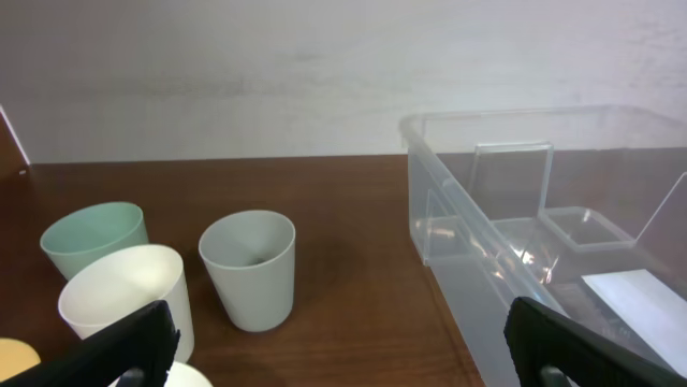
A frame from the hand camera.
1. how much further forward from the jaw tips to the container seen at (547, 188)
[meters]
The axial distance from the jaws to the container seen at (547, 188) is 0.311 m.
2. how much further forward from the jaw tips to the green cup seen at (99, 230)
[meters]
The axial distance from the jaws to the green cup seen at (99, 230) is 0.211 m.
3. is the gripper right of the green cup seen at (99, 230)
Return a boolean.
true
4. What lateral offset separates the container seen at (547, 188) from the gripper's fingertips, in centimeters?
To line the gripper up with the container seen at (547, 188), it needs to move 24.7 cm right.
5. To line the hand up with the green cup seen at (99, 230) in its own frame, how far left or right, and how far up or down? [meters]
To center the green cup seen at (99, 230) on the tool axis, the gripper moves 0.235 m left and 0.105 m down.
